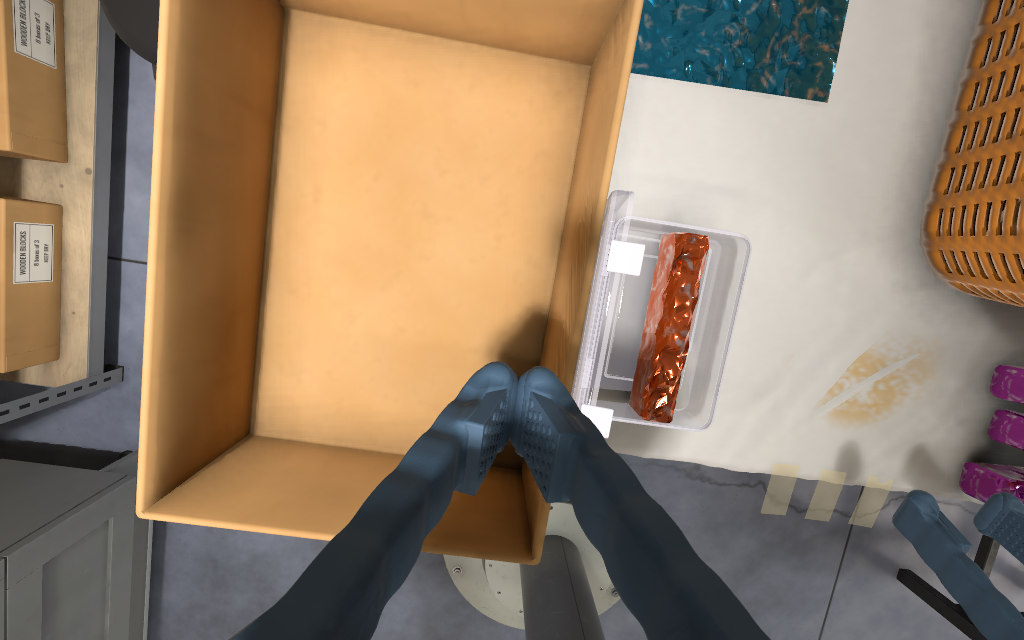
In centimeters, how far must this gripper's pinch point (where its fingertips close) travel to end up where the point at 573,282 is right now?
12.7

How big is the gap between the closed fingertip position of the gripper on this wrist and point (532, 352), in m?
0.202

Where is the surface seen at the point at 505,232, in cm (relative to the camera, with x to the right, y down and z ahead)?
(-0.5, -7.0, 36.0)

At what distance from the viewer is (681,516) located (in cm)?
123.2

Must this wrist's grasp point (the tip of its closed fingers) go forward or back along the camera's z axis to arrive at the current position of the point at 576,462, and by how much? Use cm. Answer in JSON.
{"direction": "back", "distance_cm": 4.2}

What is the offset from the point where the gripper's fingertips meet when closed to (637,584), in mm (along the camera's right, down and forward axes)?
(27, 28, -73)

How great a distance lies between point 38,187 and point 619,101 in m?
1.281

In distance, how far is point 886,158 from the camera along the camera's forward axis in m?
0.369

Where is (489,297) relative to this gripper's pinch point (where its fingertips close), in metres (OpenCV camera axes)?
(-0.019, -0.049, 0.193)

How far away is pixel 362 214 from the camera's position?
35.4 cm

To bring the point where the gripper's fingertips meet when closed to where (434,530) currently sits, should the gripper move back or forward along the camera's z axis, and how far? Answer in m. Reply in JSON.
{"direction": "forward", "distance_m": 0.115}

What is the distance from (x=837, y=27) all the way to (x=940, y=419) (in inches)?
13.60

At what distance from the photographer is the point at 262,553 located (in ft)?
3.932

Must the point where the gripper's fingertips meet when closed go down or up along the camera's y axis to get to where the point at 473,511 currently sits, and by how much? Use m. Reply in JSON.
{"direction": "down", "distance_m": 0.103}

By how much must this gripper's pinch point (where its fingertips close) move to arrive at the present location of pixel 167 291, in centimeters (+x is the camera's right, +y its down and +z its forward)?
(-19.5, -4.7, 8.1)

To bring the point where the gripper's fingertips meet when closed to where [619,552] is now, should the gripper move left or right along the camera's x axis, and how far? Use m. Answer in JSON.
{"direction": "right", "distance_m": 0.025}

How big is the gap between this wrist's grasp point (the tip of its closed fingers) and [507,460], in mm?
232

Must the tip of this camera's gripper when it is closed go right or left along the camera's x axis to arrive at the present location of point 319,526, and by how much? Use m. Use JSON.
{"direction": "left", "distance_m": 0.118}

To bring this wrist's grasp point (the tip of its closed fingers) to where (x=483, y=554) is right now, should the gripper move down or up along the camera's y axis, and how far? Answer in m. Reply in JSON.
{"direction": "down", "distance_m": 0.112}

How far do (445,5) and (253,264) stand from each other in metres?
0.227
